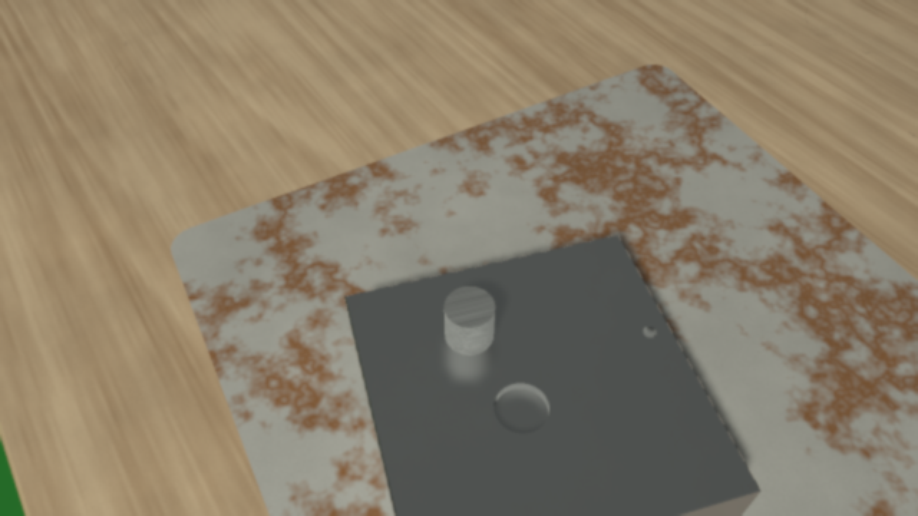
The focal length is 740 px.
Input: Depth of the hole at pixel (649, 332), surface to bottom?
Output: 0.4cm
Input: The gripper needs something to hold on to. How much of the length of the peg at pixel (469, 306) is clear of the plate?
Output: 1.8cm
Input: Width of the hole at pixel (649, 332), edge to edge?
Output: 0.5cm
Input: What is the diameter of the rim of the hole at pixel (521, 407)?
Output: 2.0cm
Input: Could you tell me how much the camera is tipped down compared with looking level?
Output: 51 degrees
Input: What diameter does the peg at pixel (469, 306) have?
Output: 1.9cm
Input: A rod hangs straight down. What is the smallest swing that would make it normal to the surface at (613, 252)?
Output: 0 degrees
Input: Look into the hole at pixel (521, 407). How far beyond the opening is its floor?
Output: 0.4cm
